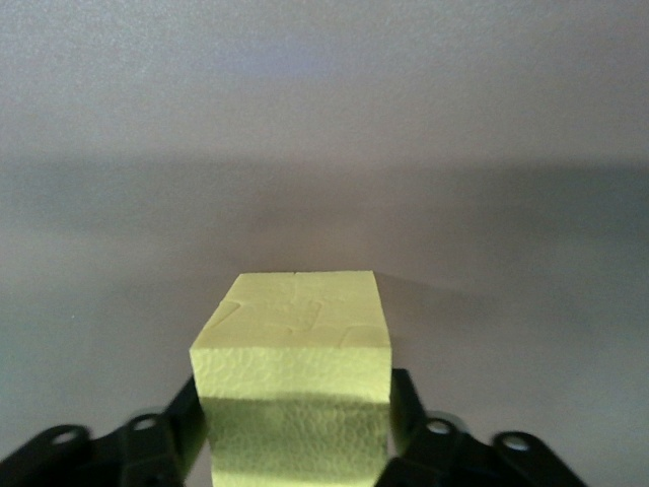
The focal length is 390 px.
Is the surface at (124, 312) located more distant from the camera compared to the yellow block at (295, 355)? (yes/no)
yes
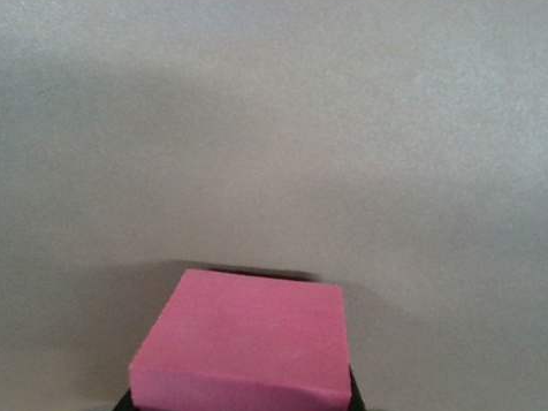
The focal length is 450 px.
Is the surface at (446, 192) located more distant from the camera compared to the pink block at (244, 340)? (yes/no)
yes
